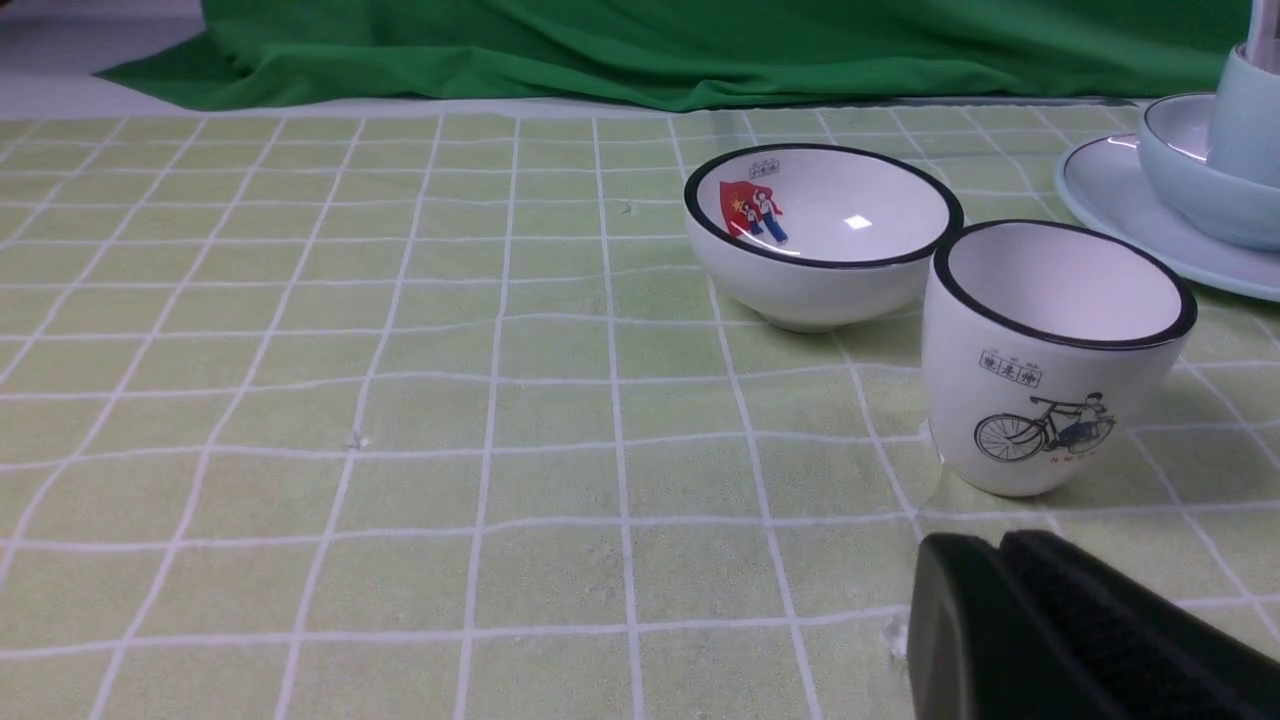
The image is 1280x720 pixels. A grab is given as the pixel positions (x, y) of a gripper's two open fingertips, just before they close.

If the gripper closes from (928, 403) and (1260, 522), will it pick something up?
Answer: No

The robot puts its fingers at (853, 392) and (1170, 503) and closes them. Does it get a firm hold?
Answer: No

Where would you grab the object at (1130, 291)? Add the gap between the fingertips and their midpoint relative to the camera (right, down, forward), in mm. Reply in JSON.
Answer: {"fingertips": [[899, 314], [1184, 397]], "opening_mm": 90, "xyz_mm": [129, -6, 300]}

